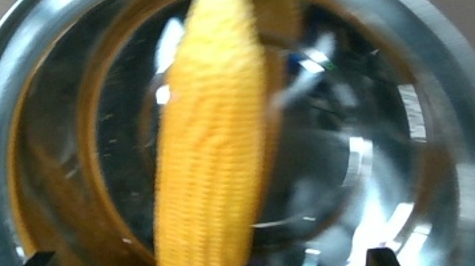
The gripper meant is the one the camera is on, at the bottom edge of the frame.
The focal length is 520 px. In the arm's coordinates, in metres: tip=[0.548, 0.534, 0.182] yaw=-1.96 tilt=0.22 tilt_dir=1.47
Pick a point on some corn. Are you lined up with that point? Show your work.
Corn: at (208, 148)
Where the gripper would land: (256, 178)
Gap right in the image ≈ -0.019 m
Gap up in the image ≈ 0.016 m
Image right, in the arm's axes = (cos(yaw), sin(yaw)) = (cos(-1.96), sin(-1.96)) = (-0.379, -0.925)
Image up, in the arm's axes = (-sin(yaw), cos(yaw)) = (0.925, -0.379)
Move = gap right * image right + gap up * image up = -0.019 * (-0.379, -0.925) + 0.016 * (0.925, -0.379) = (0.022, 0.012) m
New position = tip + move = (0.548, 0.534) + (0.022, 0.012) = (0.570, 0.546) m
Length of the move = sqrt(0.022^2 + 0.012^2) = 0.025 m
Lined up (within 0.02 m)? 0.025 >= 0.02, so no
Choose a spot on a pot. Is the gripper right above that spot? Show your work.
Pot: at (462, 80)
Where the gripper would land: (256, 178)
Gap right in the image ≈ 0.080 m
Gap up in the image ≈ 0.050 m
Image right, in the arm's axes = (cos(yaw), sin(yaw)) = (cos(-1.96), sin(-1.96)) = (-0.379, -0.925)
Image up, in the arm's axes = (-sin(yaw), cos(yaw)) = (0.925, -0.379)
Move = gap right * image right + gap up * image up = 0.080 * (-0.379, -0.925) + 0.050 * (0.925, -0.379) = (0.016, -0.093) m
New position = tip + move = (0.548, 0.534) + (0.016, -0.093) = (0.564, 0.441) m
Length of the move = sqrt(0.016^2 + (-0.093)^2) = 0.094 m
Lined up (within 0.02 m)? 0.094 >= 0.02, so no
